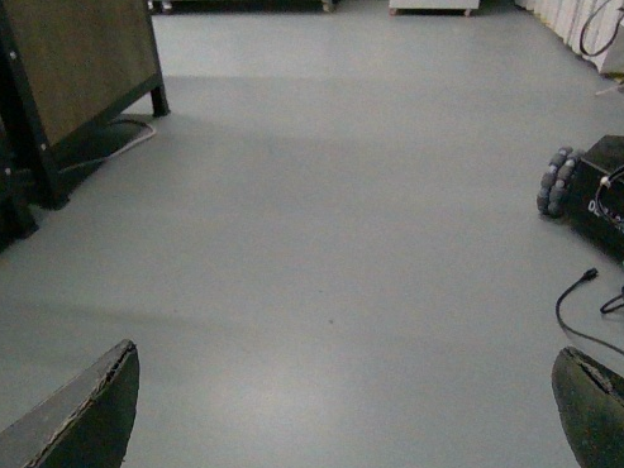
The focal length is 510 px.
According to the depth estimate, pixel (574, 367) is 9.3 centimetres from the camera.
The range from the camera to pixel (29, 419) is 7.4 centimetres.
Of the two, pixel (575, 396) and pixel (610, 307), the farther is pixel (610, 307).
